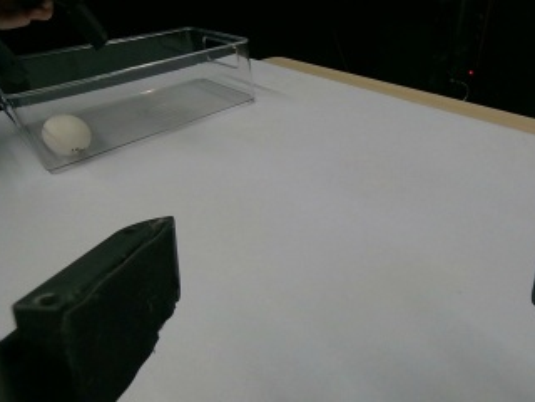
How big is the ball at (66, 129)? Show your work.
Actual size ≈ 4.1 cm
Edges: (66, 114), (66, 156)
Apparent size = 156 - 114 = 42 px
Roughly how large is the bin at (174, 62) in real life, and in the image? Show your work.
Actual size ≈ 25.7 cm
Edges: (9, 118), (251, 76)
Apparent size = sqrt((251 - 9)^2 + (118 - 76)^2) = 246 px
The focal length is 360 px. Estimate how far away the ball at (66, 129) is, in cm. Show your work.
Distance = focal length * actual size / apparent size = 360 * 4.1 / 42 = 35.1 cm
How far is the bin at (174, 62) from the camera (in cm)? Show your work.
Distance = focal length * actual size / apparent size = 360 * 25.7 / 246 = 37.6 cm
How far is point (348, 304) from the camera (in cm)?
21.1
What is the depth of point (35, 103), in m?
0.327
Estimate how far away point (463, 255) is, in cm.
23.9
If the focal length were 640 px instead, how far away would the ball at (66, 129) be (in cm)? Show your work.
Distance = focal length * actual size / apparent size = 640 * 4.1 / 42 = 62.5 cm
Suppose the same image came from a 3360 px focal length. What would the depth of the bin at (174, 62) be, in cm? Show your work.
Distance = focal length * actual size / apparent size = 3360 * 25.7 / 246 = 351.0 cm
